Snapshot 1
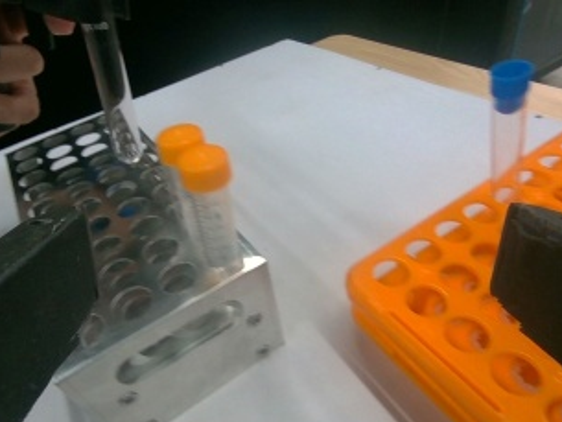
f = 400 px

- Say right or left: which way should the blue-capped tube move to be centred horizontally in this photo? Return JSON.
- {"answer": "left"}
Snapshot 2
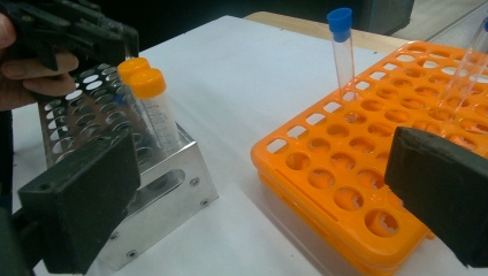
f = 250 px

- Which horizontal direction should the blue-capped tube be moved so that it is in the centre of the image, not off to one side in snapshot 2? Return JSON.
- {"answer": "left"}
